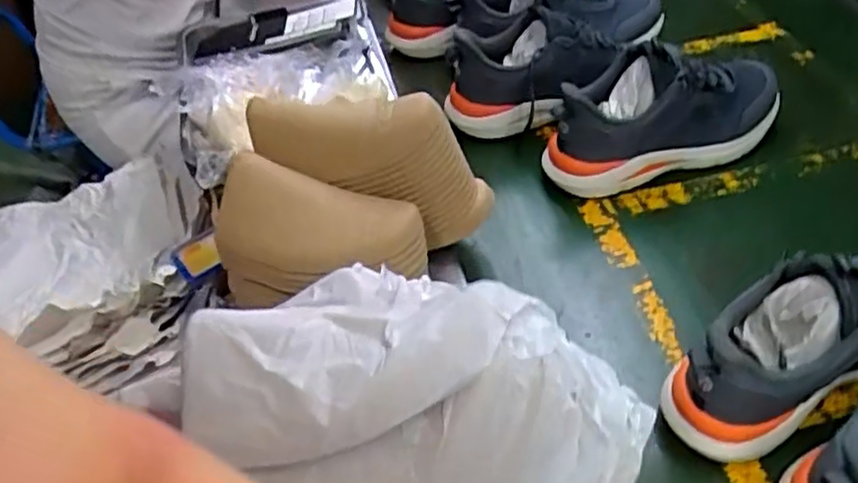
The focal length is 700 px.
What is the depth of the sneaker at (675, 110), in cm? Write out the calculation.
Edges: (541, 158), (780, 91)
Real size parallel to the image plane ≈ 30.9 cm
Size in pixels = √((780 − 541)² + (158 − 91)²) = 248 px
Depth = focal length × real size / size in pixels = 700 × 30.9 / 248 = 87.2 cm
